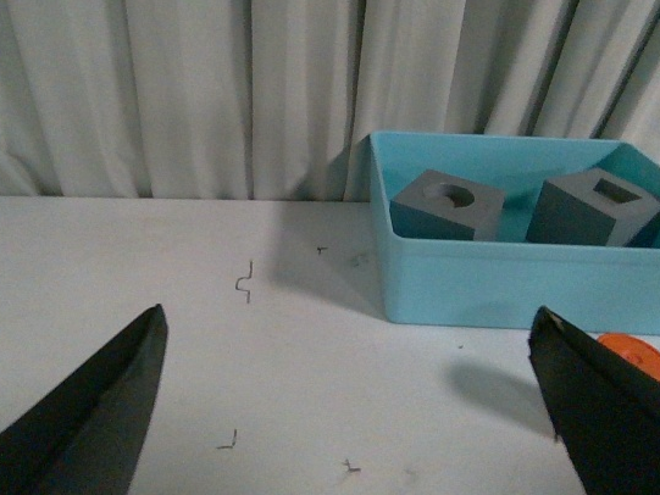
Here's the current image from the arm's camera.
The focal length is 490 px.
| the box at [514, 277] depth from viewpoint | 42 cm |
| the box at [514, 277] horizontal offset from tool tip | right 18 cm |
